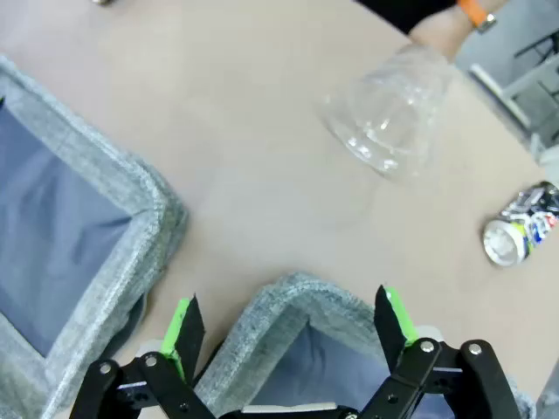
Find the depth of the point at column 369, row 240. No need to be exact. Tell me briefly. The distance from the camera to the point at column 369, row 240 is 264 mm.
What's the distance to the point at column 355, row 393 from the camera position? No need to be exact. Tell me briefly. The distance between the lens and the point at column 355, row 393 is 238 mm.
Guess how far the point at column 546, row 237 is from the lens. No need to be exact. Tell me briefly. The point at column 546, row 237 lies at roughly 300 mm from the camera.
